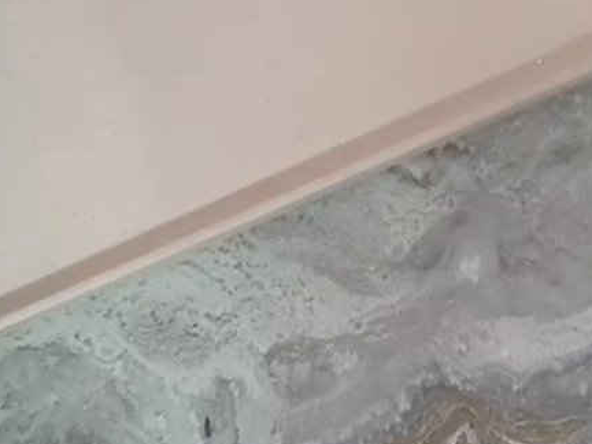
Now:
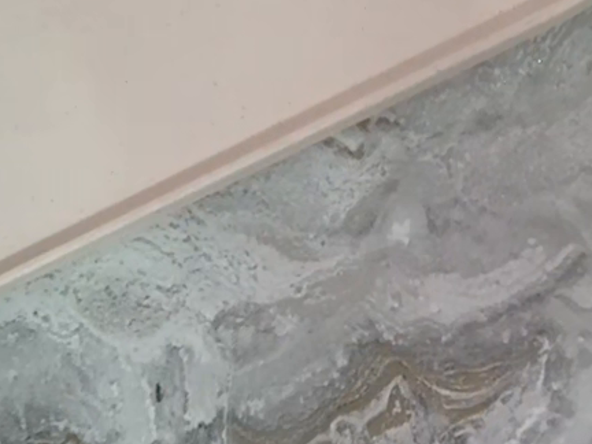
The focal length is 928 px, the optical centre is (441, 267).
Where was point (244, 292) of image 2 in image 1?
[299, 325]
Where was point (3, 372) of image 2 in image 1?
[43, 396]
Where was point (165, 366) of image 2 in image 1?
[214, 399]
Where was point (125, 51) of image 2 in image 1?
[171, 59]
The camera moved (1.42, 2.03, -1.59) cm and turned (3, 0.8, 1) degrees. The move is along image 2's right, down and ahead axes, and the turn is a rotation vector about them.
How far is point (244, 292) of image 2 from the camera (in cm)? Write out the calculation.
Match in image 1: (299, 325)
Lens distortion: small
With the camera's turn undone = (299, 325) rotated by (-3, -0.8, -1) degrees = (286, 377)
Disparity in y = 377 - 292 = 85 px
Pixels from centre = 377 - 267 = 110 px
Depth = (focal length × move down - pixels from centre × move ahead) / disparity = (928 × 2.03 - 110 × (-1.59)) / 85 = (1883.84 - (-174.9)) / 85 = 2058.74 / 85 = 24.2 cm
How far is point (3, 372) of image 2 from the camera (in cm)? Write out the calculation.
Match in image 1: (43, 396)
Lens distortion: small, but non-square pixels can throw off triangulation
Depth ≈ 26.8 cm
